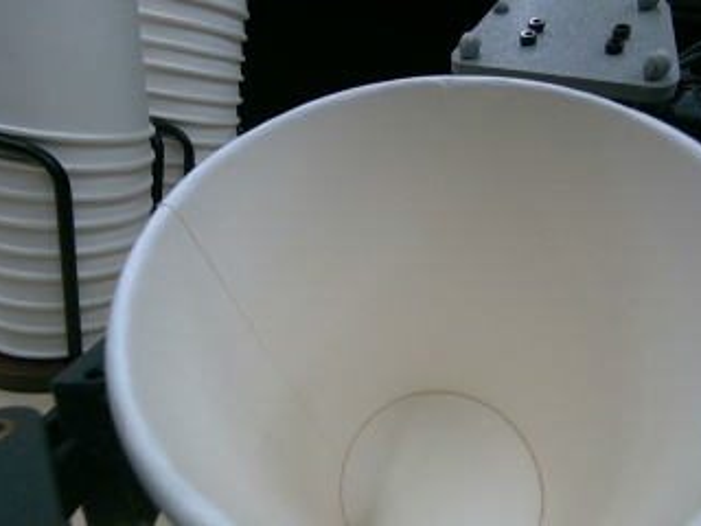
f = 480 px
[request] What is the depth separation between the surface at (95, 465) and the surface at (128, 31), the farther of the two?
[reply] Around 16.4 centimeters deeper.
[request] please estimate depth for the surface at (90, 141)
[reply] Its depth is about 22.8 centimeters.
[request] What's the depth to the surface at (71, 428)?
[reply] Its depth is about 6.9 centimeters.
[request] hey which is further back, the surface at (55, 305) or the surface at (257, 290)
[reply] The surface at (55, 305) is the farther one.
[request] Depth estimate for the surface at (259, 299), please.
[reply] Maybe 9.6 centimeters.
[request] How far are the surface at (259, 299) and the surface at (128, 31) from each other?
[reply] Best guess: 20.2 centimeters.
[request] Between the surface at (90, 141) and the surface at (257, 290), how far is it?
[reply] Roughly 17.8 centimeters in a straight line.
